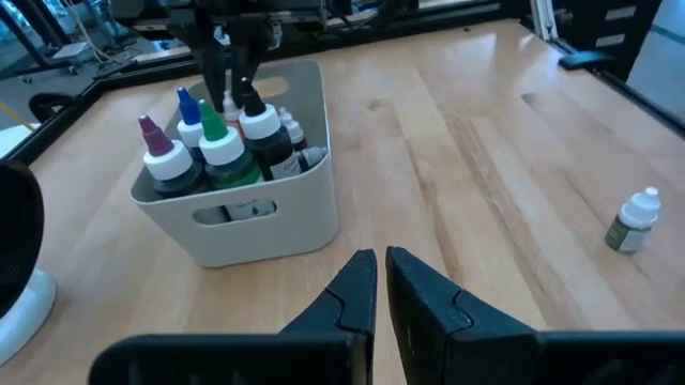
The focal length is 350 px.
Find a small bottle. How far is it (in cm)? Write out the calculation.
Pixel: (636, 218)
Edge pixels: (616, 250), (655, 187)
Size in the image = √((655 - 616)² + (250 - 187)²) = 74 px
Actual size ≈ 4.8 cm
Distance from the camera = focal length · actual size / size in the image = 350 · 4.8 / 74 = 22.7 cm
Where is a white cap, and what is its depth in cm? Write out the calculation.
Pixel: (169, 165)
Edge pixels: (149, 169), (188, 152)
Size in the image = √((188 - 149)² + (169 - 152)²) = 43 px
Actual size ≈ 2.7 cm
Distance from the camera = focal length · actual size / size in the image = 350 · 2.7 / 43 = 22.0 cm
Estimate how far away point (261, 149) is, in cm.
24.8
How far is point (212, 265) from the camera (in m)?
0.278
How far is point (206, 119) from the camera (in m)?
0.220
